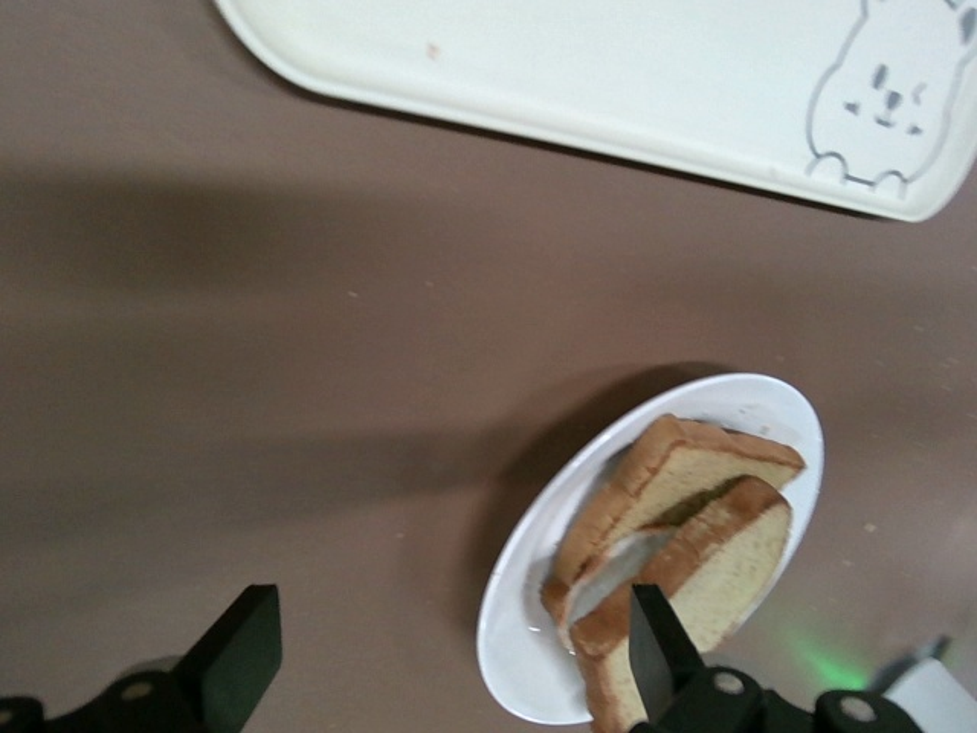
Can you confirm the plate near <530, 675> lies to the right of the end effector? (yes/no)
yes
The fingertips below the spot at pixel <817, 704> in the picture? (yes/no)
No.
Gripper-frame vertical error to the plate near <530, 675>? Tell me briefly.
It's 4.4 in down in the gripper's frame.
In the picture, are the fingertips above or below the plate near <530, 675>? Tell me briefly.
In the picture, the fingertips are above the plate near <530, 675>.
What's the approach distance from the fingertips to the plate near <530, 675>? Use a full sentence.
Ignoring sideways offset, the plate near <530, 675> is ahead of the fingertips along the tool axis by 5.5 in.
